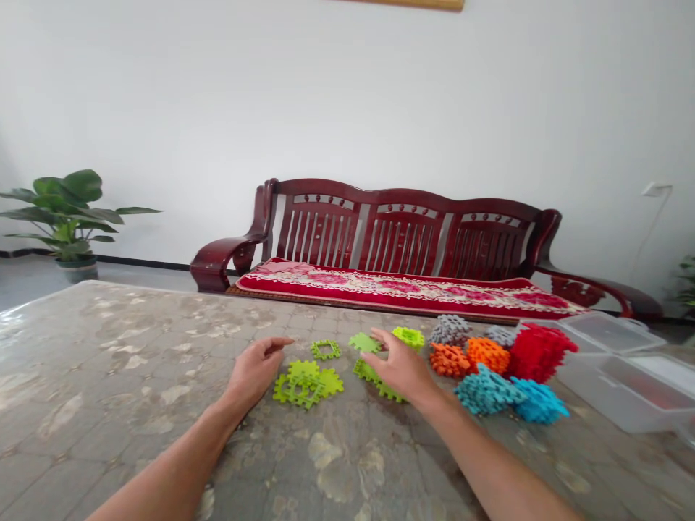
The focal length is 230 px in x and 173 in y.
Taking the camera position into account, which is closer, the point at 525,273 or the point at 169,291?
the point at 169,291

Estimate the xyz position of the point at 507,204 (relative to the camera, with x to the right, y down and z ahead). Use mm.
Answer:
(947, -446, 1395)

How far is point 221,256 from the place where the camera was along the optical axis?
850mm

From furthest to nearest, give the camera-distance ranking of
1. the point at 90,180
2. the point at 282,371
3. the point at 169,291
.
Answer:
the point at 90,180
the point at 169,291
the point at 282,371

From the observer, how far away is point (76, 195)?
3.978ft

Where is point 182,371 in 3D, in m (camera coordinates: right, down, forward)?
(-0.270, 0.241, 0.363)

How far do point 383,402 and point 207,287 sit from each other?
788 millimetres

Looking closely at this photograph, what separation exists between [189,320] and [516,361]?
66.6 cm

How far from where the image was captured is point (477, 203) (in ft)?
4.49

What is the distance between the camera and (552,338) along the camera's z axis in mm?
396

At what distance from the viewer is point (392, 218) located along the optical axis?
4.494ft

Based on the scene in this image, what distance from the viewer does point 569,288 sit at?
1.23 metres

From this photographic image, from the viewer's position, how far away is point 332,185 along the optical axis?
1.25 meters

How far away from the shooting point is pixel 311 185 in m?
1.25

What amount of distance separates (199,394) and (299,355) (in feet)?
0.54

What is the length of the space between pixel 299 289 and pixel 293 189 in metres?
0.78

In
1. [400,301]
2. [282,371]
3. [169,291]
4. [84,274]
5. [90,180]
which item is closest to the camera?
[282,371]

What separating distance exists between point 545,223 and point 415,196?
0.76 m

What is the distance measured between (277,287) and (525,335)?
788mm

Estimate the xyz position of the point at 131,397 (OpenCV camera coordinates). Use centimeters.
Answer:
(-30.6, 25.8, 31.2)

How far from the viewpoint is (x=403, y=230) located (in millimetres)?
1374

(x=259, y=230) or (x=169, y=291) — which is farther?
(x=259, y=230)

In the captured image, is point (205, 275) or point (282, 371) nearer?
point (282, 371)
